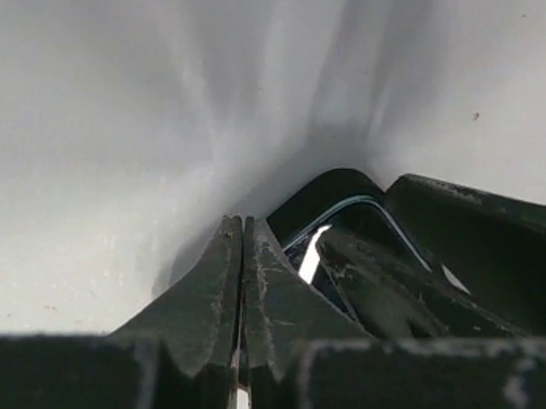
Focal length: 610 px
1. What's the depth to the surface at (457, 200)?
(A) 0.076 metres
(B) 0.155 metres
B
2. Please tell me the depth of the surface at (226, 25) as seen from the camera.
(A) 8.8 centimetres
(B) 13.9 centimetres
B
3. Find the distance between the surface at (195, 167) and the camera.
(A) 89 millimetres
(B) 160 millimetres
B
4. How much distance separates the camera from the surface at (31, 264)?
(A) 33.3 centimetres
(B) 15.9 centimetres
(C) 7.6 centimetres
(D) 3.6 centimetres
B
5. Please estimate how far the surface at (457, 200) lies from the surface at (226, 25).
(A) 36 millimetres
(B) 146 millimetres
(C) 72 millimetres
C
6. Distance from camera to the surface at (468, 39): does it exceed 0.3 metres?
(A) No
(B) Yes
A
